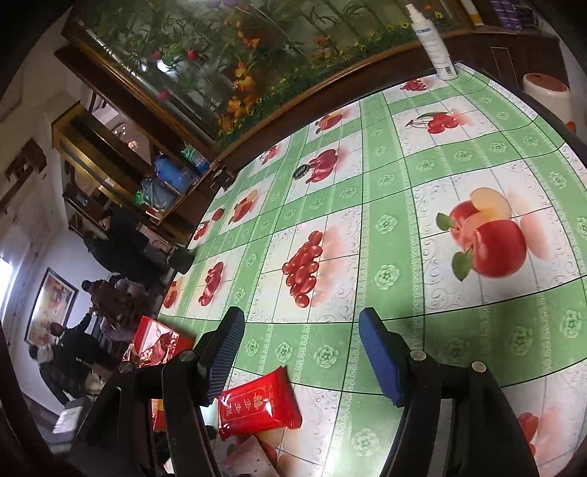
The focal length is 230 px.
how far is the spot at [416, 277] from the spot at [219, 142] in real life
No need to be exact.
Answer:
156 cm
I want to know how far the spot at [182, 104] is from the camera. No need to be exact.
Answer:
113 cm
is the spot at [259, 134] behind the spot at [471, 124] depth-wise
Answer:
Yes
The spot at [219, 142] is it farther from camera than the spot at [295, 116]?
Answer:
Yes
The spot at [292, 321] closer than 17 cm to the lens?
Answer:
No
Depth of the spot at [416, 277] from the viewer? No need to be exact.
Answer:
16 cm
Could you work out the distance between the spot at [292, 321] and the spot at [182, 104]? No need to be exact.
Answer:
160 cm
